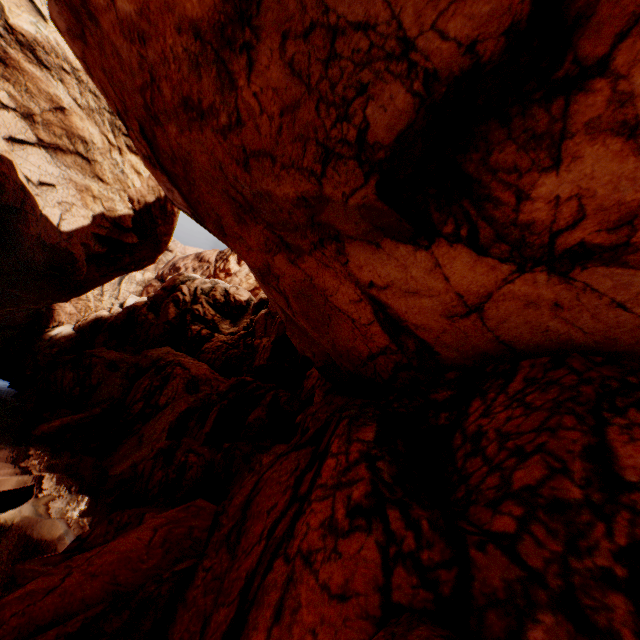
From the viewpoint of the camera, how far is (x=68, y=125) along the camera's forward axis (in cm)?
1800

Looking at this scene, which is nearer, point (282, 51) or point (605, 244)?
point (605, 244)

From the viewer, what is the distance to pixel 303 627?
134 inches

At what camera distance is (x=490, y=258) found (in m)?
5.52

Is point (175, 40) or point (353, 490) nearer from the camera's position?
point (353, 490)

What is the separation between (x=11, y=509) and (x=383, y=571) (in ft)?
59.4

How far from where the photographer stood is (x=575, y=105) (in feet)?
12.6

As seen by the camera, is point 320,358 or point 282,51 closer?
point 282,51

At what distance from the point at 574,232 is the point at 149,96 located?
817 centimetres

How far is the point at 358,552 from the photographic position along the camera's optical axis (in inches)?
141

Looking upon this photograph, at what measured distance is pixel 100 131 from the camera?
19.7 meters

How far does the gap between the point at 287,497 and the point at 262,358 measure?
75.3ft

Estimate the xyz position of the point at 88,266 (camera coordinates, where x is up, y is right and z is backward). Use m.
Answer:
(3.70, -16.01, -22.12)

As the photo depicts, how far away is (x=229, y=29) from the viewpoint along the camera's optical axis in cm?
525

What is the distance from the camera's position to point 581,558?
2.60 meters

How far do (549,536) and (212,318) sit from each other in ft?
125

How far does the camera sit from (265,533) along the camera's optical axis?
5.42 meters

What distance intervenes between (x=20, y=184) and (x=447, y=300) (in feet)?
65.2

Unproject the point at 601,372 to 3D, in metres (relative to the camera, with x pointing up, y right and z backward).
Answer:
(-0.68, 3.62, -4.12)

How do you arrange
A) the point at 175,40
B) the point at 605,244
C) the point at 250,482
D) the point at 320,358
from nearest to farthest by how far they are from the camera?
the point at 605,244, the point at 175,40, the point at 250,482, the point at 320,358

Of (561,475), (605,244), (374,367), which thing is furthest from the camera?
(374,367)

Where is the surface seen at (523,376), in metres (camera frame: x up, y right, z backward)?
(-0.89, 3.20, -5.03)

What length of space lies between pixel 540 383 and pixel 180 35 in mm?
8087
